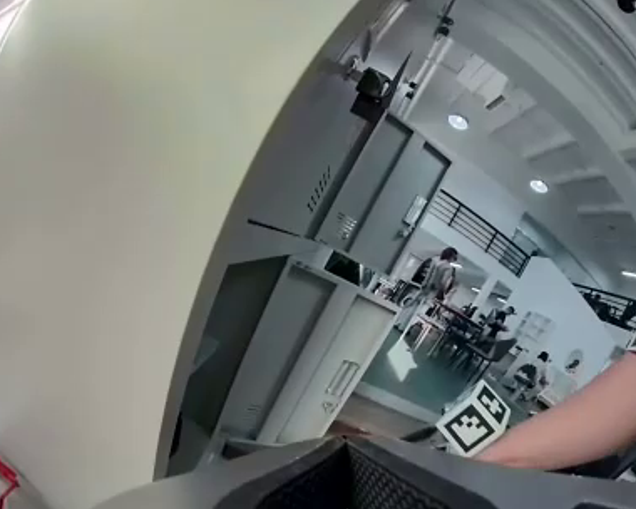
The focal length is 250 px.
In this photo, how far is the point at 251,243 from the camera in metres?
0.189

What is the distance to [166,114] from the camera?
0.130 metres

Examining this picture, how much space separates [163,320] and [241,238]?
7.0cm

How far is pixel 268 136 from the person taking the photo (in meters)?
0.131

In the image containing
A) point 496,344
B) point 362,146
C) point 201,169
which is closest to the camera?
point 201,169

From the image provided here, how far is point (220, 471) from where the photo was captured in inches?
2.47

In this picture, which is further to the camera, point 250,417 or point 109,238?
point 250,417

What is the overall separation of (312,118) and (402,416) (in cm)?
179.1

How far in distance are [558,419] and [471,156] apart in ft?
22.745

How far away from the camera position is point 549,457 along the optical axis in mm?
177

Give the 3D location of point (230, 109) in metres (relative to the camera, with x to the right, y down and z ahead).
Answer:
(-0.046, -0.077, 0.128)

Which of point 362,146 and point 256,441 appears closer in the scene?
point 256,441

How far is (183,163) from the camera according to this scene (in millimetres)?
130

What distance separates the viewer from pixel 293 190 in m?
0.231

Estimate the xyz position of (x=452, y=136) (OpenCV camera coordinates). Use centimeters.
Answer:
(317.3, -302.5, 569.5)

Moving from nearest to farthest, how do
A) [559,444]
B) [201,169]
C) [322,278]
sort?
[201,169], [559,444], [322,278]

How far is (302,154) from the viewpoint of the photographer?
0.202 m

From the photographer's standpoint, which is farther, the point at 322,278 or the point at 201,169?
the point at 322,278

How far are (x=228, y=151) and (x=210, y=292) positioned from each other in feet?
0.264

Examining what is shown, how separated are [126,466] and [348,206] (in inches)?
27.26

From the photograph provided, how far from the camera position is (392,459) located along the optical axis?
0.067m

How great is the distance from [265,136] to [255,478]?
0.479 ft

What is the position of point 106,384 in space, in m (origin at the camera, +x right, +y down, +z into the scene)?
(-0.157, 0.083, 0.139)
